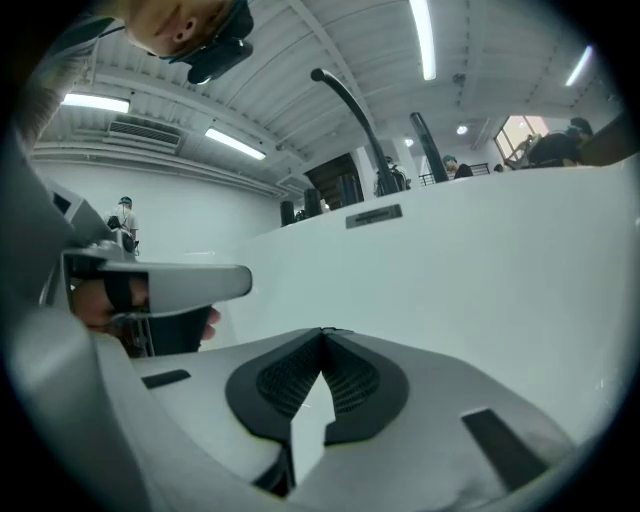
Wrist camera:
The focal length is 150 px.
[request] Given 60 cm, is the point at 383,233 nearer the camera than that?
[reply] yes
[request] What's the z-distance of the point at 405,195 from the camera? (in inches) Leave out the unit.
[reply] 9.3
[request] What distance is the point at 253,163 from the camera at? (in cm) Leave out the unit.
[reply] 301.5
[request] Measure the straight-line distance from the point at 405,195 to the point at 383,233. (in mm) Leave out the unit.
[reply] 79
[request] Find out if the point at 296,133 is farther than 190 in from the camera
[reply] no
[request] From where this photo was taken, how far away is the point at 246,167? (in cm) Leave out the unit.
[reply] 308.1
